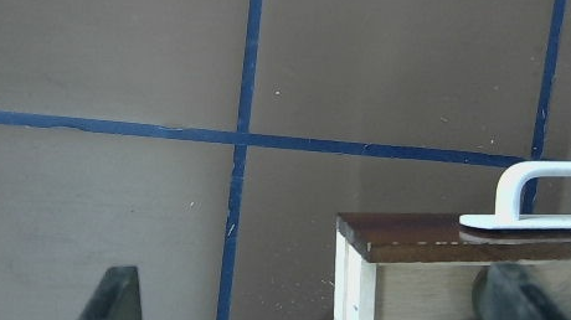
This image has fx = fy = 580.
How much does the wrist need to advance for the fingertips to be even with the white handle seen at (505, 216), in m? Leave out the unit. 0.145
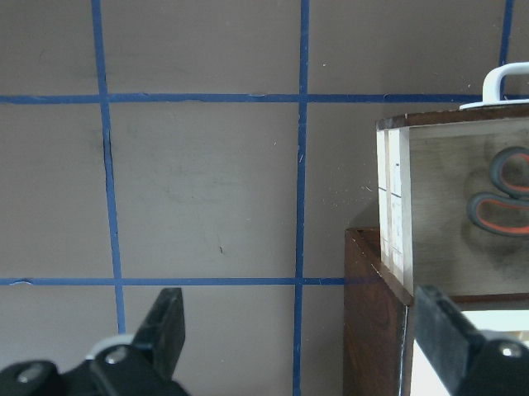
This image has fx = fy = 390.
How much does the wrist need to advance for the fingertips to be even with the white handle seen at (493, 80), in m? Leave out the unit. 0.186
